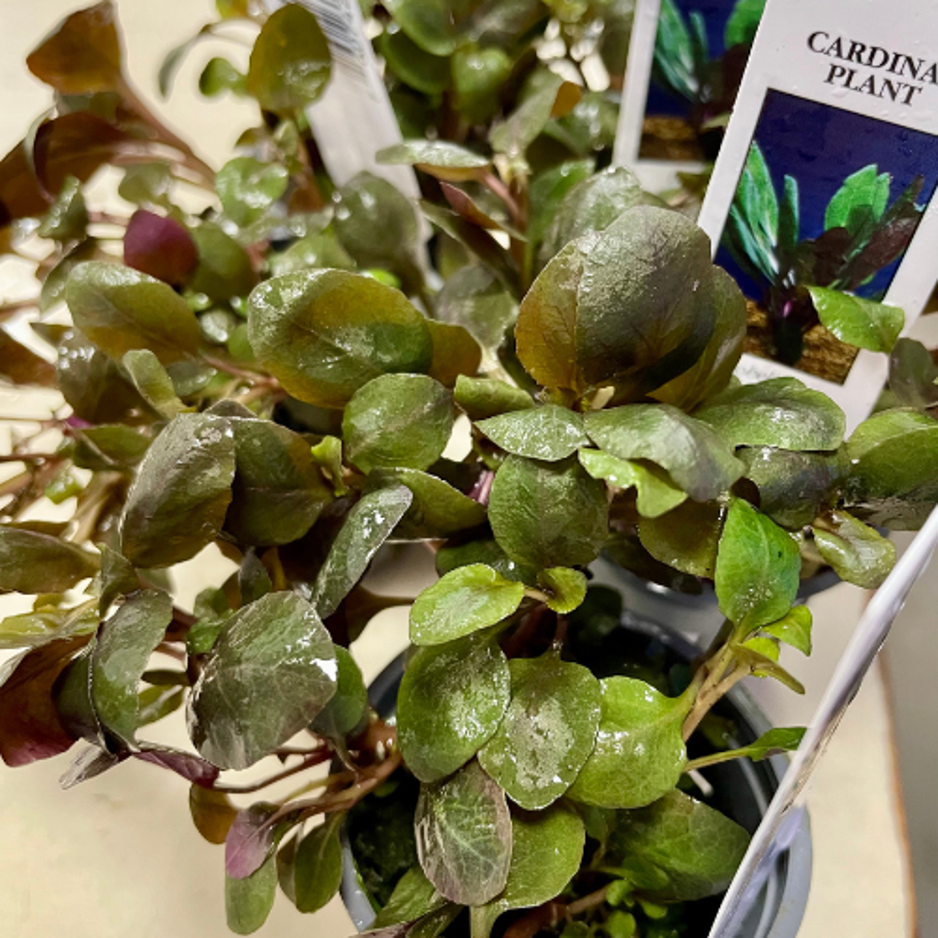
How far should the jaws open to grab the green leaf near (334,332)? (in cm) The green leaf near (334,332): about 2.0 cm.
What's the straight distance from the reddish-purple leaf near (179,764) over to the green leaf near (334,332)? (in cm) About 6.7 cm apart.
